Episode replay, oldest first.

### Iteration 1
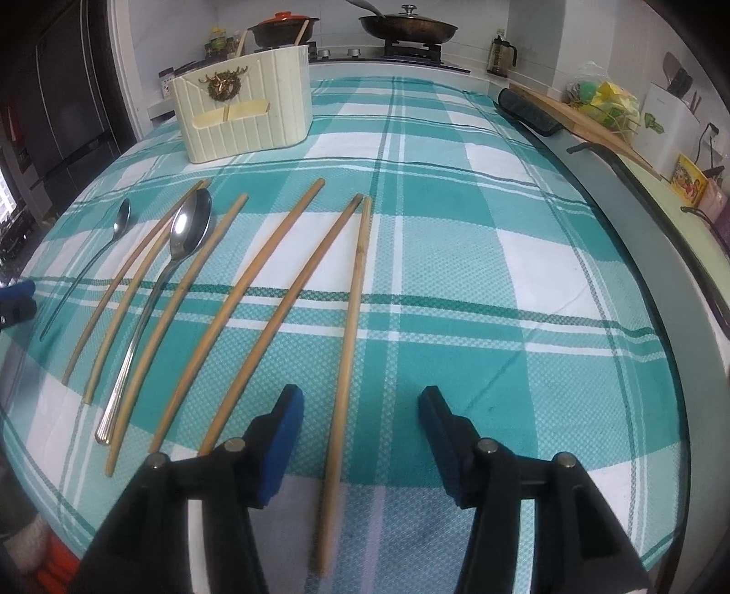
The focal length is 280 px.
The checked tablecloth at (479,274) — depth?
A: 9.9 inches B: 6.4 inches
B

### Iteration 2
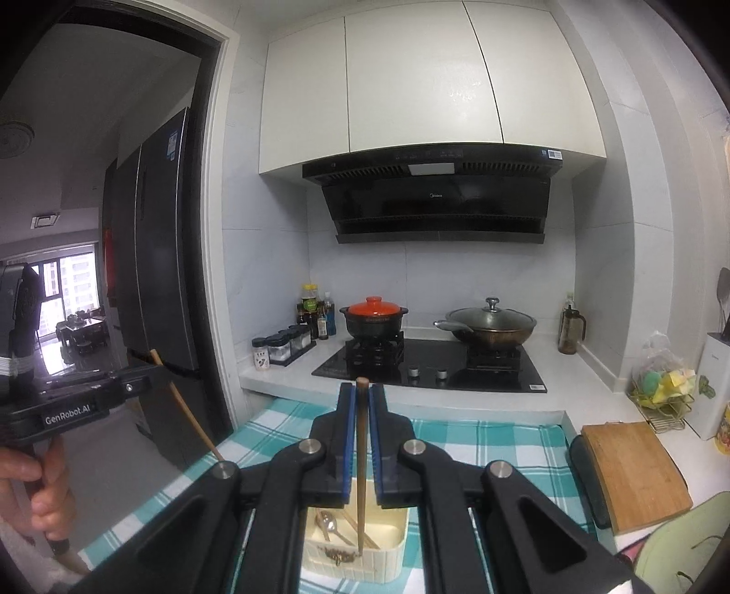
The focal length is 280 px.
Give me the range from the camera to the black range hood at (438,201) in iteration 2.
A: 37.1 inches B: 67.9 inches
A
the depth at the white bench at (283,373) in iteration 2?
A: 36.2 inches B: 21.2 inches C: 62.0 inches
A
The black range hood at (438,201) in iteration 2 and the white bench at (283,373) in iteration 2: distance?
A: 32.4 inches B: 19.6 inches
A
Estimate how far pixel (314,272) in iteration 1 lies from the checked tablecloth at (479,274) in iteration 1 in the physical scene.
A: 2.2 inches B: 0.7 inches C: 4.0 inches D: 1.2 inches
C
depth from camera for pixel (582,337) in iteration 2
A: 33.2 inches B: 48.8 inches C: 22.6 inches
A
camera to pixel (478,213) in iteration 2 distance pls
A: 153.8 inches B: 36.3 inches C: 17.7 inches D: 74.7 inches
B
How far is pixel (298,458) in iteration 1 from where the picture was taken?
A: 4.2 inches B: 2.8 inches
A
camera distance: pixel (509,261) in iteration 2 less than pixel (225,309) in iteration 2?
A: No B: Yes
A
